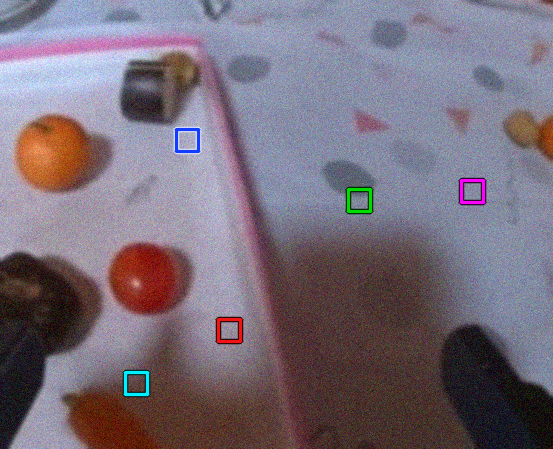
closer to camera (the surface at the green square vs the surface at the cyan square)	The surface at the cyan square
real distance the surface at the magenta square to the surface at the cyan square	8.9 inches
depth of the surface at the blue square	11.2 inches
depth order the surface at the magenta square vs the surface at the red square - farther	The surface at the magenta square
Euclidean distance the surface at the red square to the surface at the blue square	4.9 inches
